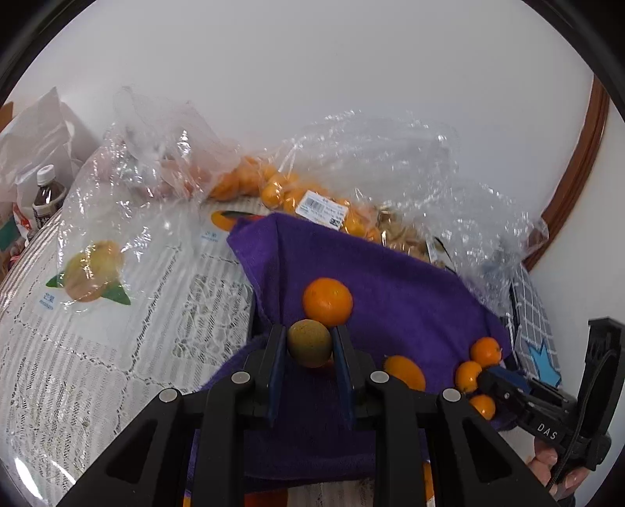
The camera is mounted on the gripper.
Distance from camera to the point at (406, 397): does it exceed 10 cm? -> No
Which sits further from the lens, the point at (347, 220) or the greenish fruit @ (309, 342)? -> The point at (347, 220)
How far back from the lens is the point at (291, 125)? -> 31.4 cm
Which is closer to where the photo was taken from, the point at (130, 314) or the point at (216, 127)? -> The point at (130, 314)
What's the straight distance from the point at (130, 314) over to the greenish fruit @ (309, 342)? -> 12.9 cm
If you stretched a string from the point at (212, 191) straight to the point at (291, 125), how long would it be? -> 16.5 cm
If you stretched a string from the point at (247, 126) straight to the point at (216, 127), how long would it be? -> 4.9 cm
